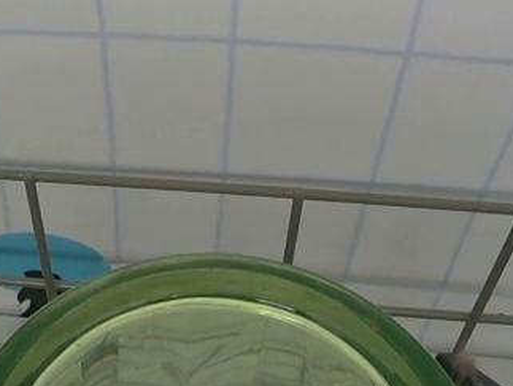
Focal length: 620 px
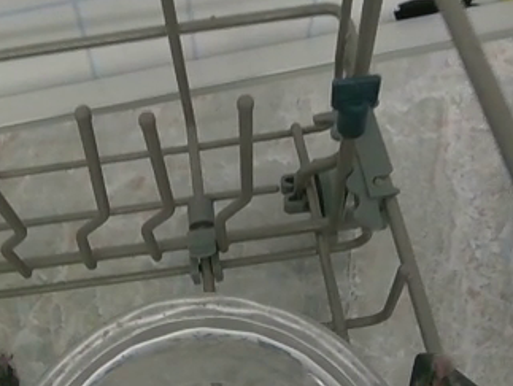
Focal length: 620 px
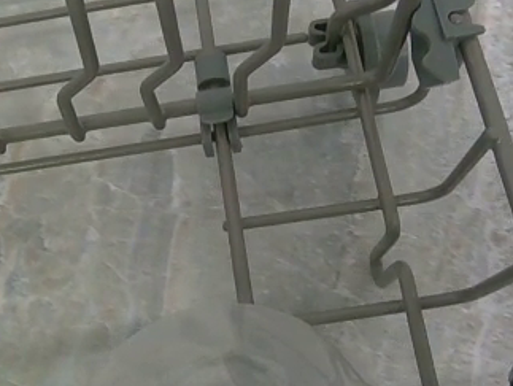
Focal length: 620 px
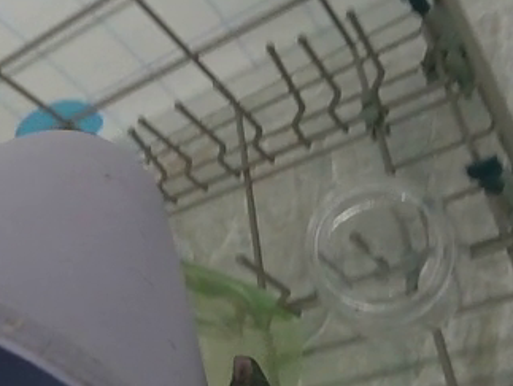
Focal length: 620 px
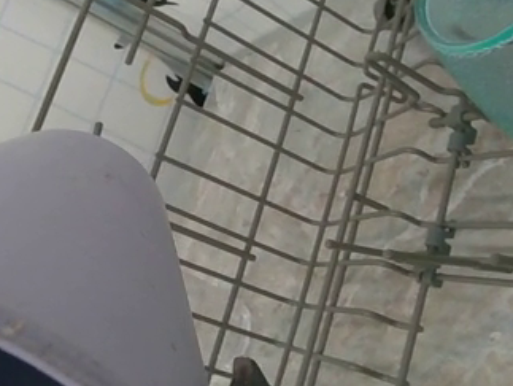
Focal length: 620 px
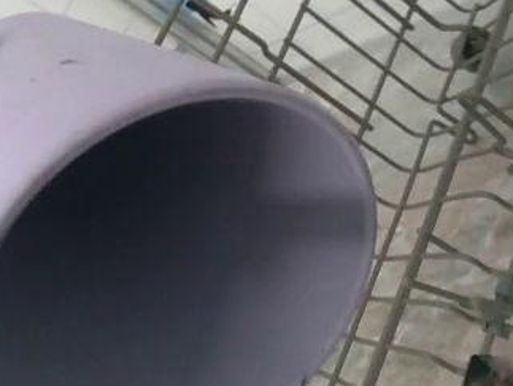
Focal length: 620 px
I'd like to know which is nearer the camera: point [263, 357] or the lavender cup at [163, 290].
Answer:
That's point [263, 357].
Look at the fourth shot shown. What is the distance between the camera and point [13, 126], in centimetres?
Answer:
Maybe 54.6 cm.
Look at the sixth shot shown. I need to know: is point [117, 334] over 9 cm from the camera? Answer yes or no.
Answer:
Yes
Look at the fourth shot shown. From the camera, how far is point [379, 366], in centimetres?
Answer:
Maybe 35.0 cm.
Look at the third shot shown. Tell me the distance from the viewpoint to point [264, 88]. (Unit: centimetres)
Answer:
I'd estimate 24.0 cm.
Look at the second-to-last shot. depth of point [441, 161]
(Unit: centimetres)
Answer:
41.9 cm.
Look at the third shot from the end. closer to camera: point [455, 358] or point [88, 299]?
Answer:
That's point [88, 299].
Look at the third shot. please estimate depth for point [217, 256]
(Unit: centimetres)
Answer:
That's 21.8 cm.
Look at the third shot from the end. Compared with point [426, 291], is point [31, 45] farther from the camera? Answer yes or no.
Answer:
Yes
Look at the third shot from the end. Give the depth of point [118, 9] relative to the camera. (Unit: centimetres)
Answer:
Approximately 46.0 cm.
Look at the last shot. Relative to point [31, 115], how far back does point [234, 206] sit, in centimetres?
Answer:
5.6 cm behind.
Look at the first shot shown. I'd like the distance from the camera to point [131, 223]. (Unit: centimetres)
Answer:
It's 36.1 cm away.
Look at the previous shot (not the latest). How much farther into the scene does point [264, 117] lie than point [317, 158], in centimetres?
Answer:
11.7 cm farther.
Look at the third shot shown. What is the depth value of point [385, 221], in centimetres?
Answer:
Depth: 22.2 cm.
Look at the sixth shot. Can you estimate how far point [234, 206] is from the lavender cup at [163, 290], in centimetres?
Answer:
Roughly 3.0 cm.
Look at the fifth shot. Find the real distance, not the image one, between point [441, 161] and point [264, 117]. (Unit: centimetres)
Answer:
Looks like 28.0 cm.
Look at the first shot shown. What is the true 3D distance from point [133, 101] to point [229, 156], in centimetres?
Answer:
Roughly 5.9 cm.
